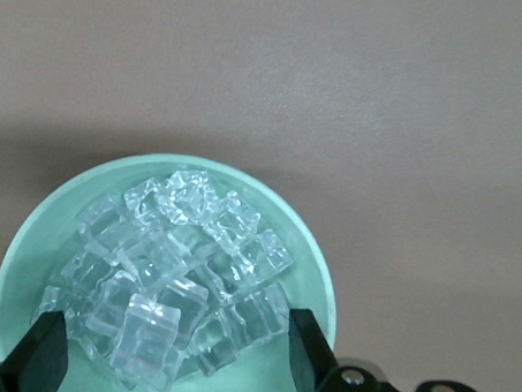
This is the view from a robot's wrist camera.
Q1. What planar move lines the claw up with the bowl at (24, 247), no forward motion (centimetres)? Round it.
A1. left: 6; up: 2

Q2. Tell me the along-axis distance from the gripper's tips to the bowl at (24, 247). (Unit: centimetres) Round it. Digits only.
A2. 2

